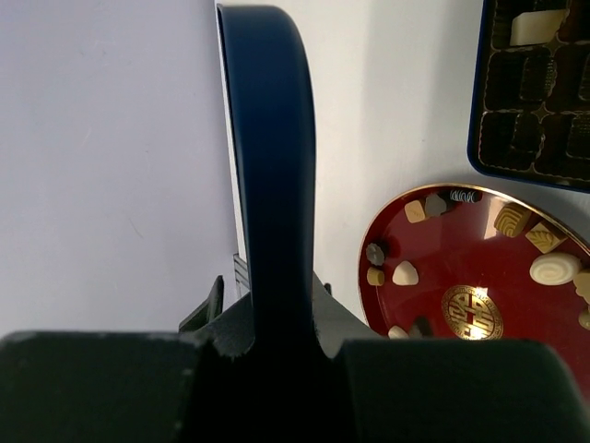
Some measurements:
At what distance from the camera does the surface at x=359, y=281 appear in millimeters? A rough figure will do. It's 495 mm away.
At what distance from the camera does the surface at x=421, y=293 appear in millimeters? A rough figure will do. It's 440 mm away.
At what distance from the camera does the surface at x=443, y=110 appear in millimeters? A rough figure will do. It's 359 mm away.
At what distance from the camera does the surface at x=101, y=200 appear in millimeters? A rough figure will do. It's 712 mm away.
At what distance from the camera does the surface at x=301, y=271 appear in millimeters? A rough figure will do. It's 70 mm away.
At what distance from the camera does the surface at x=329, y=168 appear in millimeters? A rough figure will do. It's 528 mm away.
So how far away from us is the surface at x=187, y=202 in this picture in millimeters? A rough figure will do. It's roughly 821 mm from the lens.
